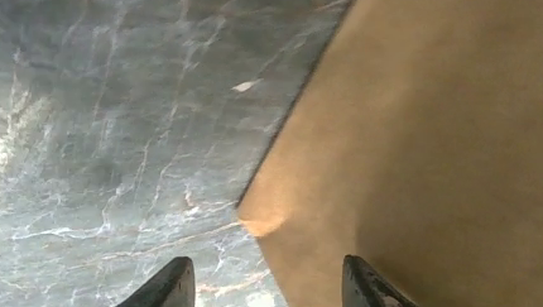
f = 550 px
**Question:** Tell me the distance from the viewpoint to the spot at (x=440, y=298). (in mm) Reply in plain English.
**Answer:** The depth of the spot at (x=440, y=298) is 129 millimeters.

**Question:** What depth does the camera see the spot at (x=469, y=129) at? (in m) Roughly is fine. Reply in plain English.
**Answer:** The z-distance from the camera to the spot at (x=469, y=129) is 0.12 meters.

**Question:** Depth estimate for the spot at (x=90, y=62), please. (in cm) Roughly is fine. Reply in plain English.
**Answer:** The distance from the camera to the spot at (x=90, y=62) is 10 centimeters.

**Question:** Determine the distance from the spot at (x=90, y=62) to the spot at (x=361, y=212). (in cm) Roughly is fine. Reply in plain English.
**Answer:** The straight-line distance between the spot at (x=90, y=62) and the spot at (x=361, y=212) is 8 centimeters.

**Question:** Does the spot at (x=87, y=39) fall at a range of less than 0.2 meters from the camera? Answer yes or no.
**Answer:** yes

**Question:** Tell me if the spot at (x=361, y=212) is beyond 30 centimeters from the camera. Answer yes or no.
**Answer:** no

